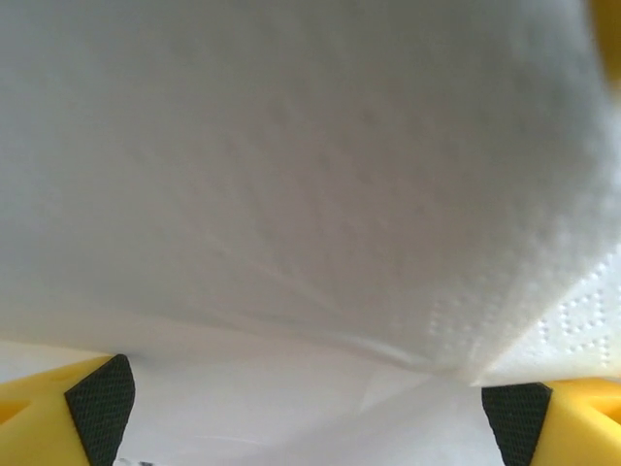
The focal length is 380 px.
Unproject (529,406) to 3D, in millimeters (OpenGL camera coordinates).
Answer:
(46, -35, -77)

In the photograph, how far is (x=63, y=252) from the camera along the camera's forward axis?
78mm

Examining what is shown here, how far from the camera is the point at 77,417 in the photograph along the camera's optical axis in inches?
2.83

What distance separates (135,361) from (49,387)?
0.033 metres

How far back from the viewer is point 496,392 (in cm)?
8.9

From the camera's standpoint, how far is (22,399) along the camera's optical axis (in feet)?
0.229

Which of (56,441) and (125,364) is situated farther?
(125,364)

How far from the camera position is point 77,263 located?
0.261 ft

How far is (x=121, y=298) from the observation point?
0.282 feet

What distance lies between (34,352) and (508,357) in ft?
0.391

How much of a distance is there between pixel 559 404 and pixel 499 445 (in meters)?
0.027

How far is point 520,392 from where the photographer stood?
7.9 centimetres

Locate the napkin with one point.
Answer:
[291, 175]

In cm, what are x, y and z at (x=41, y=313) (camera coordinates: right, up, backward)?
(-6.4, -1.9, -9.1)

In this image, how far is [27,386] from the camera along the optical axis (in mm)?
74
